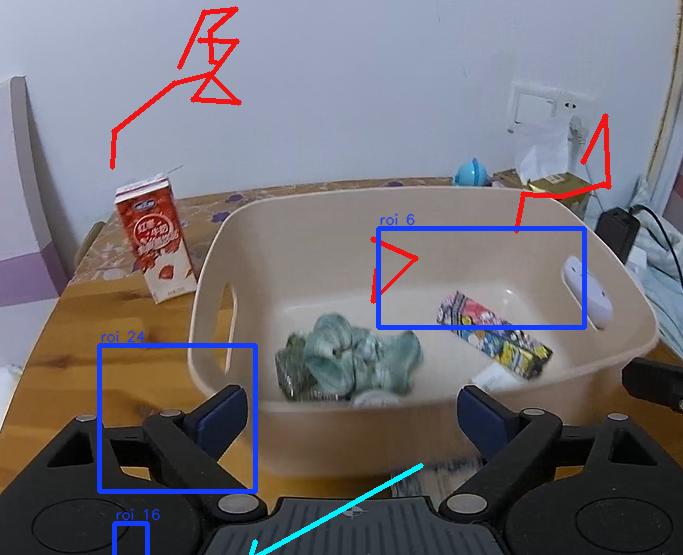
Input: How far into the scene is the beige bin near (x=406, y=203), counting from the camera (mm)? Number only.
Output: 327
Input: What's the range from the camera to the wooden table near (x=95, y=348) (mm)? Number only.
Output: 342
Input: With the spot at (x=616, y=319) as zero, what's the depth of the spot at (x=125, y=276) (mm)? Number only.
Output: 198
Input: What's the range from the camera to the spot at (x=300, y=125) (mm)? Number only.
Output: 541
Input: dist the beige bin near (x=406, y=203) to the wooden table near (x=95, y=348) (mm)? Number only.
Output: 342
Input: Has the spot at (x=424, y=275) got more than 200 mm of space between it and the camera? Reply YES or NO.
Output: YES
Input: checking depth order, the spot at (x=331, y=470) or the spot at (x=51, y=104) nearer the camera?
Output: spot at (x=331, y=470)
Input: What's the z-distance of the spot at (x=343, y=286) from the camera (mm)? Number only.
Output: 371
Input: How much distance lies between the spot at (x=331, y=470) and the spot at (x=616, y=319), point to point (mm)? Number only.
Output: 231
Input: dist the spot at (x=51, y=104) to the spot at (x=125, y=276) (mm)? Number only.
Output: 337
